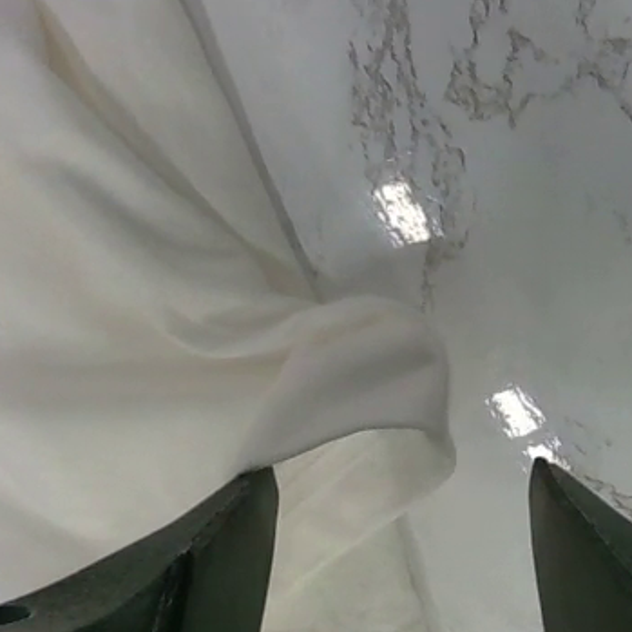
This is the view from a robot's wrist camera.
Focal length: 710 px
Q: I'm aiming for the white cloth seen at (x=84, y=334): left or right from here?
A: left
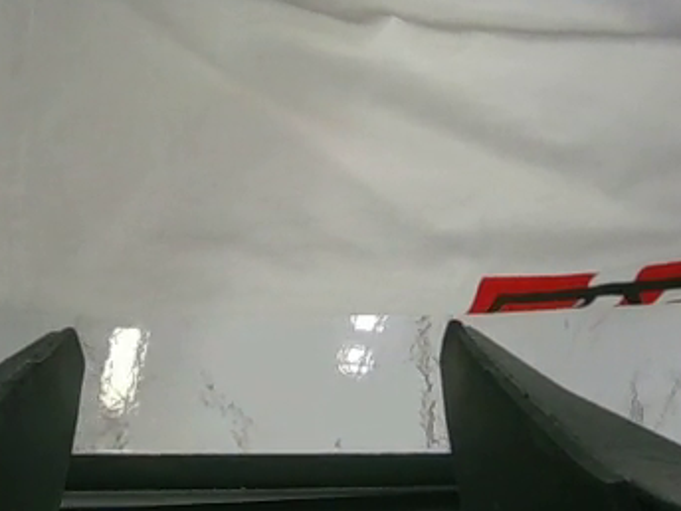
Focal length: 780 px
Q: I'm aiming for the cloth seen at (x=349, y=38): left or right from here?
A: right
